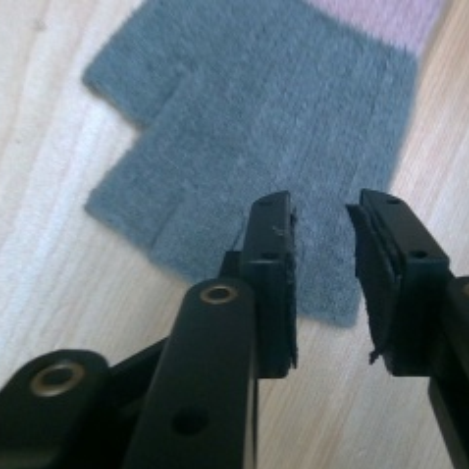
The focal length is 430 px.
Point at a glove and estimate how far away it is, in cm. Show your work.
Location: (273, 108)
Edge pixels: (85, 79), (394, 164)
Span in the image = sqrt((394 - 85)^2 + (164 - 79)^2) = 320 px
Actual span: about 10.8 cm
Distance from the camera = focal length * actual span / span in the image = 430 * 10.8 / 320 = 14.5 cm
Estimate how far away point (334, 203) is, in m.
0.145
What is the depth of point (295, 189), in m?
0.142
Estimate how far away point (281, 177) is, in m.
0.141
